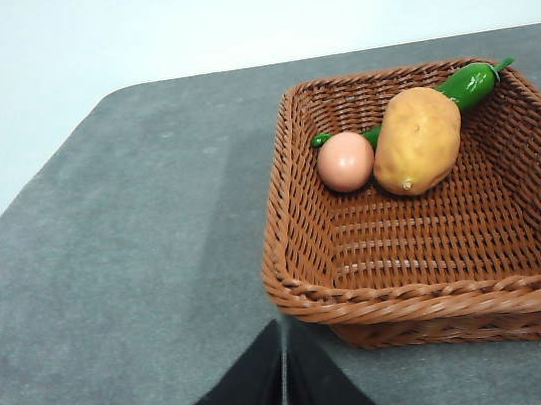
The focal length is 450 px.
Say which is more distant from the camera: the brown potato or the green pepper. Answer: green pepper
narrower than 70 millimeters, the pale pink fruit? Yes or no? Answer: Yes
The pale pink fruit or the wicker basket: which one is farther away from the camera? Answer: pale pink fruit
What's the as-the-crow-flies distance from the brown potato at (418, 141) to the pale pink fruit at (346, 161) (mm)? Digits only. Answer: 54
